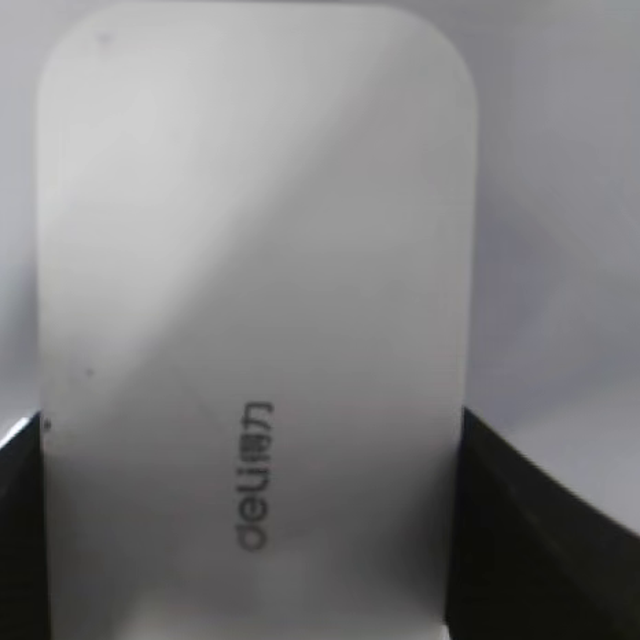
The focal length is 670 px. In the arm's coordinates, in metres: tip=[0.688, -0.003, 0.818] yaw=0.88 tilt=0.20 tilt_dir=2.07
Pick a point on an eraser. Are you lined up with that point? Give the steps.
Eraser: pixel (253, 330)
Spot straight below the gripper: (249, 445)
Gap right in the picture ≈ -0.002 m
Gap up in the picture ≈ 0.027 m
Picture right, in the arm's axes = (cos(yaw), sin(yaw)) = (cos(0.88), sin(0.88)) = (0.637, 0.771)
Picture up, in the arm's axes = (-sin(yaw), cos(yaw)) = (-0.771, 0.637)
Move = gap right × picture right + gap up × picture up = -0.002 × (0.637, 0.771) + 0.027 × (-0.771, 0.637) = (-0.022, 0.016) m
New position = tip + move = (0.688, -0.003) + (-0.022, 0.016) = (0.666, 0.013) m
Length of the move = √((-0.022)² + 0.016²) = 0.027 m
Lined up (within 0.02 m)? 0.027 ≥ 0.02, so no
